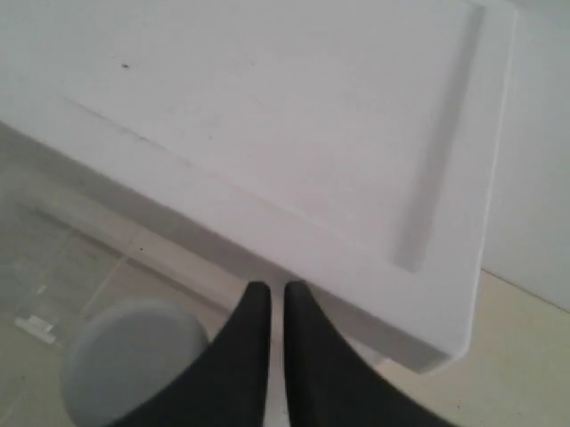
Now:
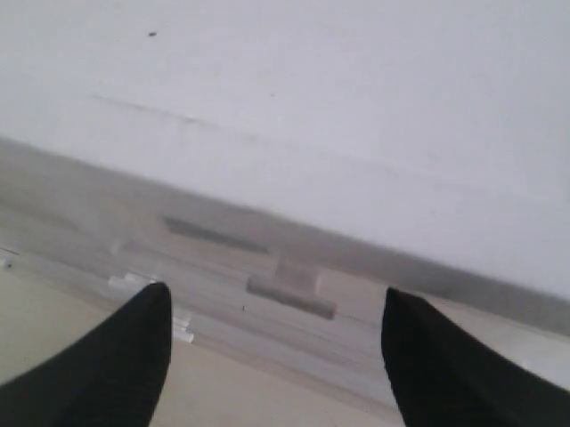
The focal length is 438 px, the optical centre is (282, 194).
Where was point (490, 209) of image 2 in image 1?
[352, 254]
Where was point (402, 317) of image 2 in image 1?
on the gripper
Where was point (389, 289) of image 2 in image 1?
on the gripper
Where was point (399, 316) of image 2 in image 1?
on the gripper
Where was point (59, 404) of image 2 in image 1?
on the gripper
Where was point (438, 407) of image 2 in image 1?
on the gripper
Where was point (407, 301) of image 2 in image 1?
on the gripper
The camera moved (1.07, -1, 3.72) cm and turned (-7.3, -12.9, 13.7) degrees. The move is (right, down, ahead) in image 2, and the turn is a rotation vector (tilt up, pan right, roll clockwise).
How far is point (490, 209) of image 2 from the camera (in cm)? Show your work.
Match in image 1: (352, 254)
Lens distortion: small
Without the rotation = (352, 254) rotated by (7.3, 12.9, -13.7) degrees = (464, 169)
Shift in y = 169 − 209 = -40 px
Pixels from centre = 169 − 194 = -25 px
Depth = (focal length × move down − pixels from centre × move ahead) / shift = (438 × (-1) − (-25) × 3.72) / (-40) = (-438 − (-93)) / (-40) = -345 / (-40) = 8.6 cm
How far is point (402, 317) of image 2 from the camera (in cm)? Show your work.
Match in image 1: it moves with the camera, so can't triangulate
Depth by eye ≈ 10.5 cm
